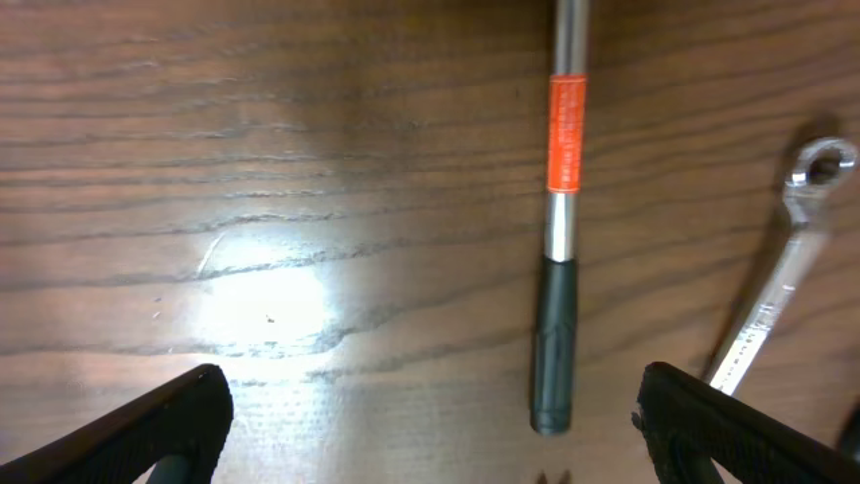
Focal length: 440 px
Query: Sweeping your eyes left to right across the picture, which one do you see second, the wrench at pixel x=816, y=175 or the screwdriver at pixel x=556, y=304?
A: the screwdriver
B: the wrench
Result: B
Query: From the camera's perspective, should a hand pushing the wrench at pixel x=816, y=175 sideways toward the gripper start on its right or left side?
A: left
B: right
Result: B
